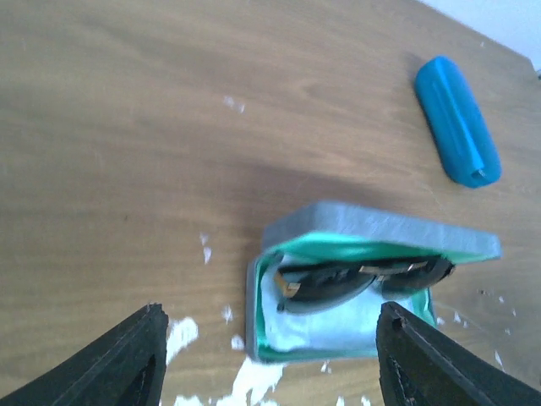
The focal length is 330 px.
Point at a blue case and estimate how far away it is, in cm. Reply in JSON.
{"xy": [465, 144], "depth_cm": 34.8}
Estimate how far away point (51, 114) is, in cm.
19.8
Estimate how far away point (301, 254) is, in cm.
20.4
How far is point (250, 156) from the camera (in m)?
0.255
